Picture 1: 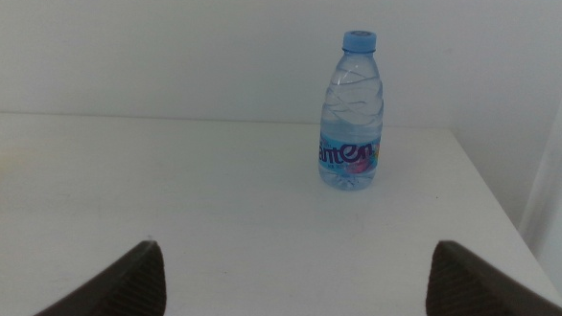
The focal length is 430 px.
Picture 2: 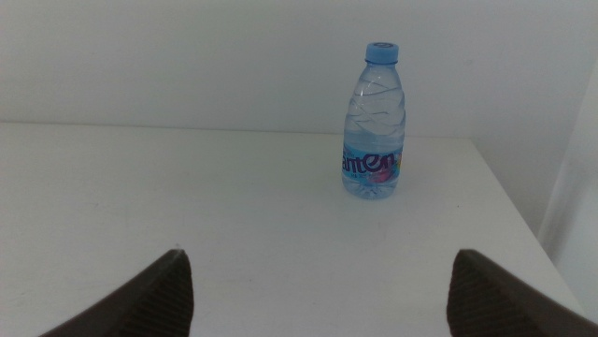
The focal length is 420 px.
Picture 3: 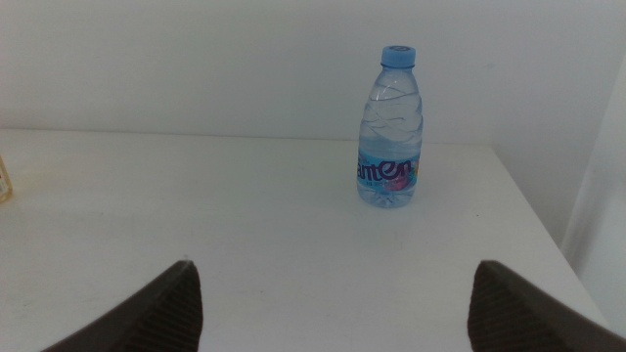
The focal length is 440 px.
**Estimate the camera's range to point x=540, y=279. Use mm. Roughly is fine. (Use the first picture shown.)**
353 mm.

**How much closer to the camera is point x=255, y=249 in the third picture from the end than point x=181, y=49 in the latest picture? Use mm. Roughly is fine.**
213 mm.

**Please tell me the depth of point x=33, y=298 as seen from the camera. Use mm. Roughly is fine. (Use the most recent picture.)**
351 mm.

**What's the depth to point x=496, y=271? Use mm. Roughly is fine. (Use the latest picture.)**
108 mm.

